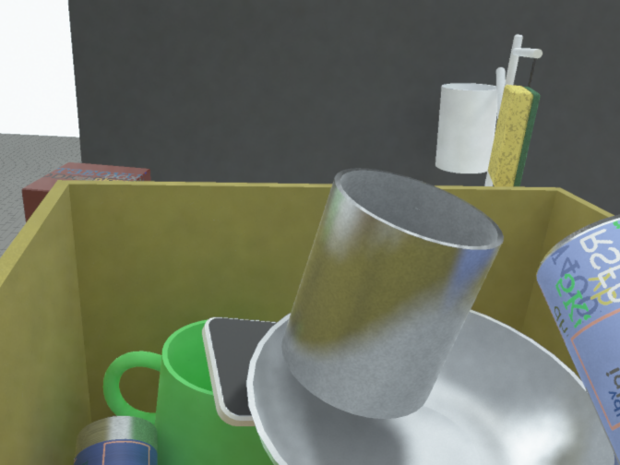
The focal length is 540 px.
which of the mug at pixel (466, 127) and the sponge at pixel (513, 135) does the camera see from farther away
Answer in a sentence.
I think the mug.
what depth is the spot at pixel (102, 457) at
Answer in a sentence.
The spot at pixel (102, 457) sits about 31.3 cm away.
From the camera, how far is the spot at pixel (334, 433)? Tell me briefly.
Approximately 30.7 cm.
does the camera sit more than 200 cm from the spot at pixel (444, 103)
Write 1 for yes and 0 for no.
0
In terms of distance from the camera, by what margin does the spot at pixel (153, 389) exceed the spot at pixel (504, 367)? Answer in a sentence.
I'd say 11.2 cm.
how far between the spot at pixel (102, 457) and the spot at pixel (477, 388)
Answer in a sentence.
It's about 22.6 cm.
How much distance separates the camera from the spot at pixel (477, 388)? Tell me briefly.
Close to 34.2 cm.
Estimate how far from the lens the spot at pixel (243, 378) is. Tell me briefly.
31.5 cm.
